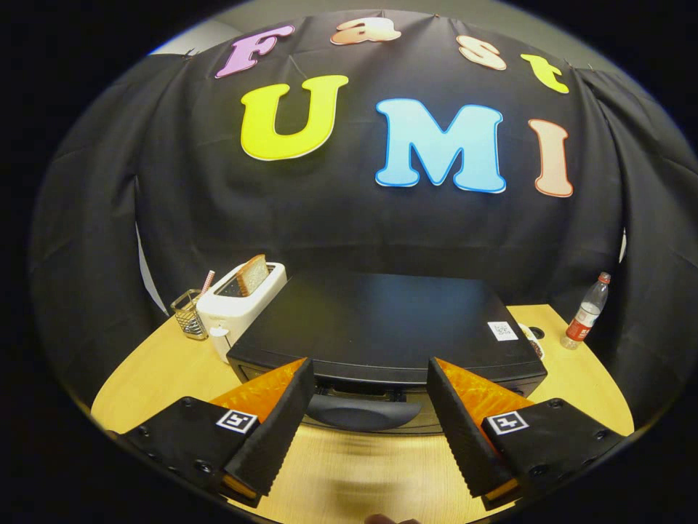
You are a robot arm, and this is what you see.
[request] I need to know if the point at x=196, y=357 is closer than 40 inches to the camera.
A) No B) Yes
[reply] B
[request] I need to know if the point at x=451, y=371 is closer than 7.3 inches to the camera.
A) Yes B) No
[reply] A
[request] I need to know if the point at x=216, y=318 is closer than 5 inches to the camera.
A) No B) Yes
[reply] A
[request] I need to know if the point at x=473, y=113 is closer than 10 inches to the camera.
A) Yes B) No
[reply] B
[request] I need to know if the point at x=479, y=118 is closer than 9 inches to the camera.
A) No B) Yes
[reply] A
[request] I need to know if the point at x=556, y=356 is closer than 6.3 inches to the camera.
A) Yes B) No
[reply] B
